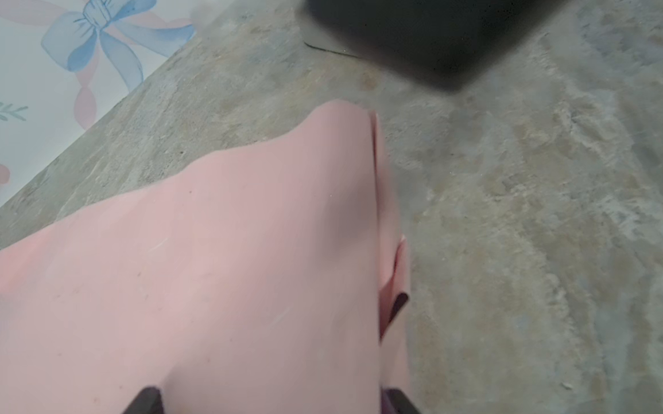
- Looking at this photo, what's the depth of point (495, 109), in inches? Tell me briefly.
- Point (495, 109) sits 8.2 inches from the camera.
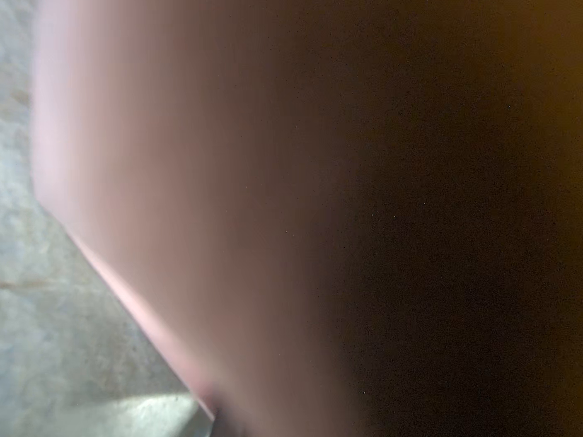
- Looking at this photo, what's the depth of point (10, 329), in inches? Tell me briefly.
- Point (10, 329) sits 1.9 inches from the camera.
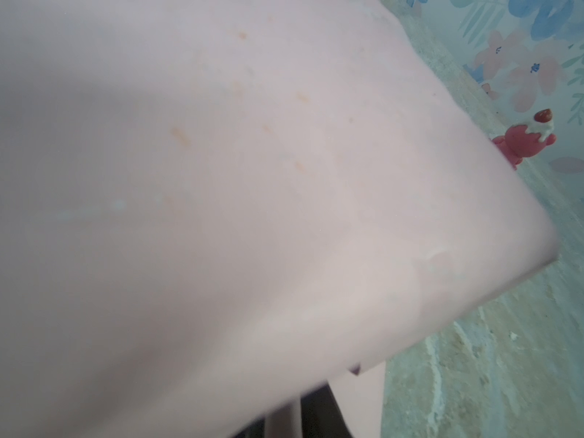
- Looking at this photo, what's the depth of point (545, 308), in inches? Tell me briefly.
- Point (545, 308) sits 8.1 inches from the camera.
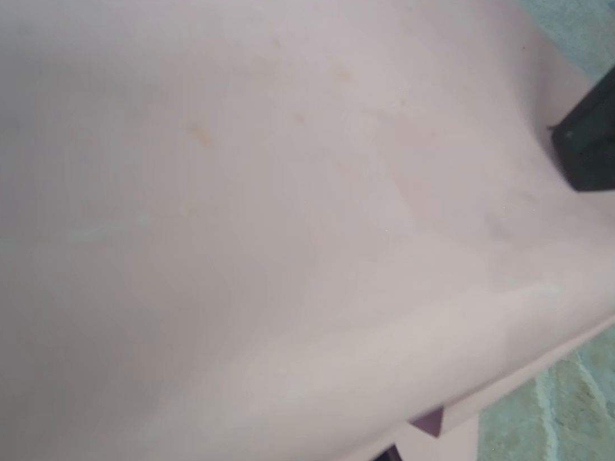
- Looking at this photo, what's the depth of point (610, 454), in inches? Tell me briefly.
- Point (610, 454) sits 5.8 inches from the camera.
